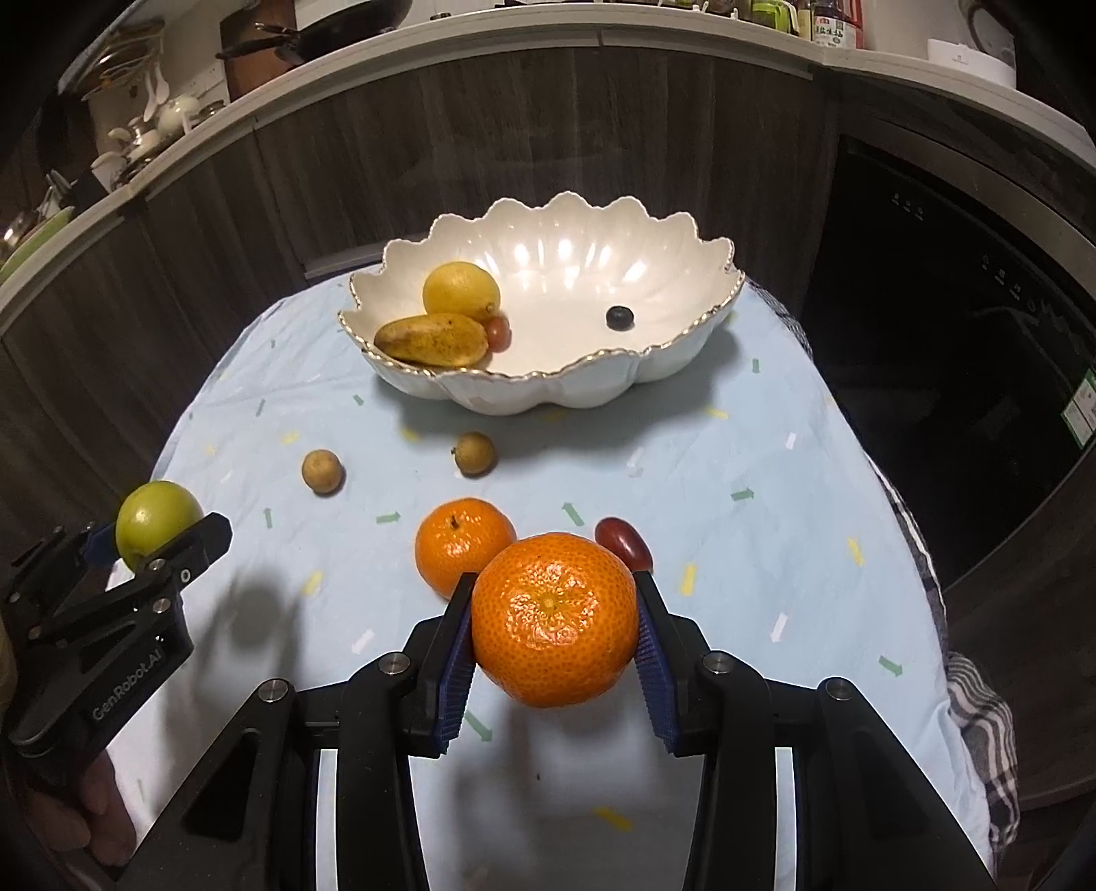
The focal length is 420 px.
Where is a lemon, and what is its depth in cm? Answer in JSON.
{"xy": [461, 292], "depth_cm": 27.4}
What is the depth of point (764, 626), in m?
0.165
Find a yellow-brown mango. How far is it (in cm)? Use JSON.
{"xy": [432, 340], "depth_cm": 25.1}
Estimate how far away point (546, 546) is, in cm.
10.2
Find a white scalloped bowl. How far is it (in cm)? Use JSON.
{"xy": [658, 357], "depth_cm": 20.5}
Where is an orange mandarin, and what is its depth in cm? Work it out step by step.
Position in the image: (555, 617)
Opposite edges: (471, 623), (639, 617)
Size in pixels = sqrt((639 - 471)^2 + (623 - 617)^2) = 168 px
Actual size: about 3.9 cm
Distance from the camera = focal length * actual size / size in pixels = 420 * 3.9 / 168 = 9.8 cm
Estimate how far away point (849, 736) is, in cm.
4.7
